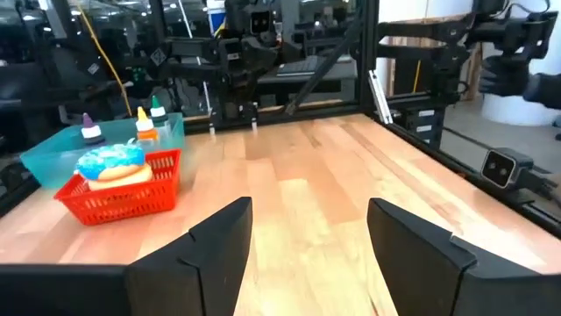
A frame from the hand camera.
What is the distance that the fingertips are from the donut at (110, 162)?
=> It's 36 centimetres.
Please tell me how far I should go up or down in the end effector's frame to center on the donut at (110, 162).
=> The gripper should go 7 centimetres down.
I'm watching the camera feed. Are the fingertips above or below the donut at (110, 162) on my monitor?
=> In the picture, the fingertips are below the donut at (110, 162).
